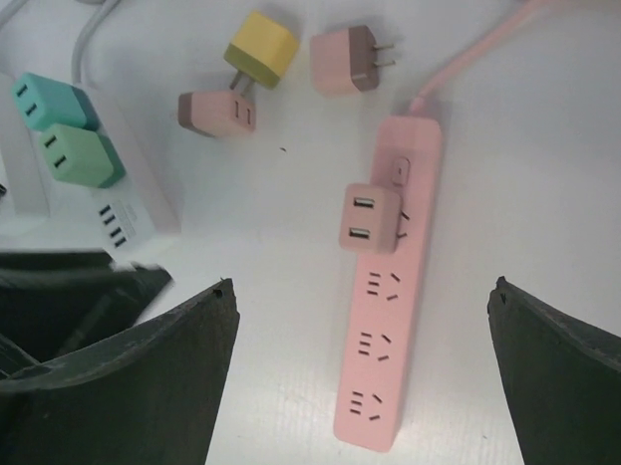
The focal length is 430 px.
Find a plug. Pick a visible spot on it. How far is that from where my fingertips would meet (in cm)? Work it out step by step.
Where the fingertips would meet: at (363, 287), depth ≈ 14.9 cm
Plug: at (372, 201), depth ≈ 25.1 cm
Forward = object depth − fingertip depth = 25.1 − 14.9 = 10.2 cm
Right of the fingertips ≈ 0.4 cm
Down from the fingertips ≈ -3.9 cm
Straight-line distance = √(forward² + right² + down²) = √(10.2² + 0.4² + (-3.9)²) = 10.9 cm
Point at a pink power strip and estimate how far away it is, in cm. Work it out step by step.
Position in the image: (407, 156)
Opposite edges: (362, 446), (413, 117)
Apparent size = √((413 − 362)² + (446 − 117)²) = 333 px
Actual size ≈ 22.8 cm
Depth = focal length × actual size / apparent size = 430 × 22.8 / 333 = 29.4 cm
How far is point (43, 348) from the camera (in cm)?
19.8
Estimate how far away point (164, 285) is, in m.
0.25
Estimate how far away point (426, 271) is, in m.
0.31
